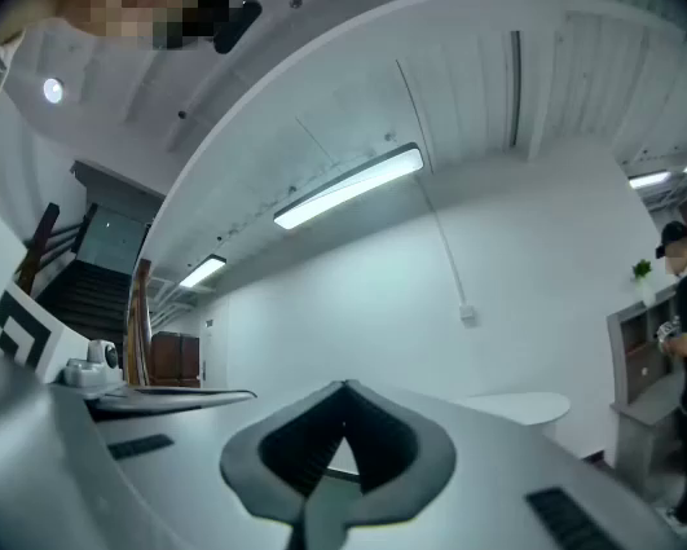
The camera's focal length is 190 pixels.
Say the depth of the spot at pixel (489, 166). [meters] 1.27 m
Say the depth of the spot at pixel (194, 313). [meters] 3.23 m
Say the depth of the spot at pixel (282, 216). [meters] 1.40 m
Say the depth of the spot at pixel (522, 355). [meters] 0.89 m
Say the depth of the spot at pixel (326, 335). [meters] 1.63 m
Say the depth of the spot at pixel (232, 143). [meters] 0.98 m
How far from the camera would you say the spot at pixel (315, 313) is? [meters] 1.75 m
